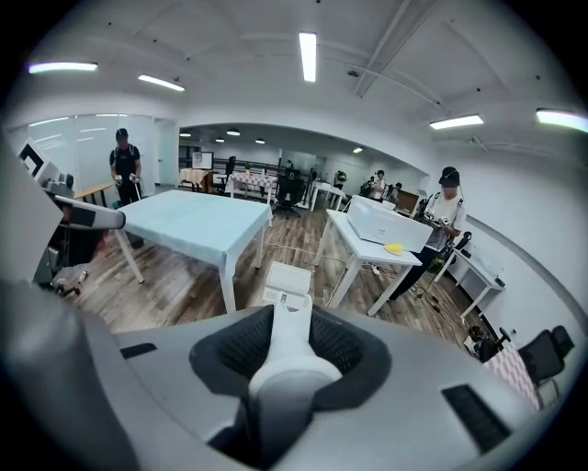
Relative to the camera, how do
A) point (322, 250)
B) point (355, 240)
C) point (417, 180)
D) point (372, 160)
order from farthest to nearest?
point (372, 160), point (417, 180), point (322, 250), point (355, 240)

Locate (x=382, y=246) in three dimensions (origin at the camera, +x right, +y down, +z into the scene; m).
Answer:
(0.663, 0.058, 0.932)

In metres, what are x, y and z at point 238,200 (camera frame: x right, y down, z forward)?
(-0.516, -0.367, 1.227)

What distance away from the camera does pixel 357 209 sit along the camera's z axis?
1041 millimetres

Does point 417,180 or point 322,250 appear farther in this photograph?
point 417,180

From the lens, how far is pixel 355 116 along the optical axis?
8.548 ft

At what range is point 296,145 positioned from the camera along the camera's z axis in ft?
15.493

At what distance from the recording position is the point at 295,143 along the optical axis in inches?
184.18

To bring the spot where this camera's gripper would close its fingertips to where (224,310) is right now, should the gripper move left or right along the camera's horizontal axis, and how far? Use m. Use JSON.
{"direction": "left", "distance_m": 0.576}

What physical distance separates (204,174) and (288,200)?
2.278 m

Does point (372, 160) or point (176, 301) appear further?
point (372, 160)

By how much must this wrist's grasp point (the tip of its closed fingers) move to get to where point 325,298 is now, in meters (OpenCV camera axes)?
(0.340, 0.562, 1.255)

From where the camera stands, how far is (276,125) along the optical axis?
293.9 centimetres

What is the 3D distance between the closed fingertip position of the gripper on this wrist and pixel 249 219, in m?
0.864

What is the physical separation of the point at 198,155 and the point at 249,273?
11.182 feet

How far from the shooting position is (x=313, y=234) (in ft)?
8.625

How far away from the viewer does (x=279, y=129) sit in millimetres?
4445

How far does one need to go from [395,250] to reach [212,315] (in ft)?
4.912

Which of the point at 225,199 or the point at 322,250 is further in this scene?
the point at 322,250

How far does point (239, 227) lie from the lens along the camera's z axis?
0.775 metres

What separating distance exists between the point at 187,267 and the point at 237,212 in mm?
982

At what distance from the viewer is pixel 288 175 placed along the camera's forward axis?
8.055 feet

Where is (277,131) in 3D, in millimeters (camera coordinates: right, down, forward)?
(-628, -4102, 4480)

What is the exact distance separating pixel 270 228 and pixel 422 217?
3293mm

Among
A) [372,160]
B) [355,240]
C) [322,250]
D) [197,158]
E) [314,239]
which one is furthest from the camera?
[372,160]

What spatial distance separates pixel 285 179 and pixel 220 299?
2.232 m

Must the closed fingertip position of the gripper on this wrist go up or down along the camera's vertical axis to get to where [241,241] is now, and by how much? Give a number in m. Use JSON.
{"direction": "up", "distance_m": 0.041}
